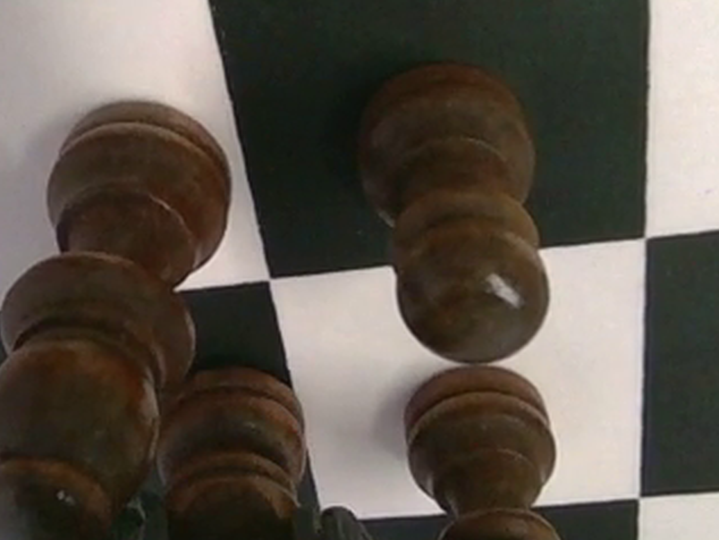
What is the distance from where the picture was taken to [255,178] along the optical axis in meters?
0.095

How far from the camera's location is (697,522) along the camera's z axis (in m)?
0.125

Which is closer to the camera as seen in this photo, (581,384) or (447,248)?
(447,248)

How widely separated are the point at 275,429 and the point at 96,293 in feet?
0.134

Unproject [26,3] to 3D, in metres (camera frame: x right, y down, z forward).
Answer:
(-0.030, -0.024, 0.083)

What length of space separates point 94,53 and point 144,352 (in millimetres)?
31

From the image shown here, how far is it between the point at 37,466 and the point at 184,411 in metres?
0.045

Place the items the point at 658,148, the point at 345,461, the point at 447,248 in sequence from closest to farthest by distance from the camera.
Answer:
the point at 447,248, the point at 658,148, the point at 345,461

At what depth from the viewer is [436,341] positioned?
7.3 centimetres

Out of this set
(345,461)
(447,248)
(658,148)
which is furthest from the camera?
(345,461)

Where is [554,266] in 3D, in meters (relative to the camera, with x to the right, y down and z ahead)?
(0.019, -0.001, 0.102)

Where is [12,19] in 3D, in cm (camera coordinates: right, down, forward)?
(-3.1, -2.3, 8.4)

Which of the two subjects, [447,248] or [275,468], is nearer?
[447,248]

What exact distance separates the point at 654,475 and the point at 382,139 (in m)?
0.058

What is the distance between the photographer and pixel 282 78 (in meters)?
0.089

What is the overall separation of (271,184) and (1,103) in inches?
1.06

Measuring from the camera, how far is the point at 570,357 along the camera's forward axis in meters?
0.109

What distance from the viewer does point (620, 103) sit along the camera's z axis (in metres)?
0.092

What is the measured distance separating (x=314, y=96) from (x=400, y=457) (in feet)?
0.155

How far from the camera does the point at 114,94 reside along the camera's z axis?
0.291 feet

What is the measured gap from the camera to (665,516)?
124 mm

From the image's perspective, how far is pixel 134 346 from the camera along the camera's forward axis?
0.070m
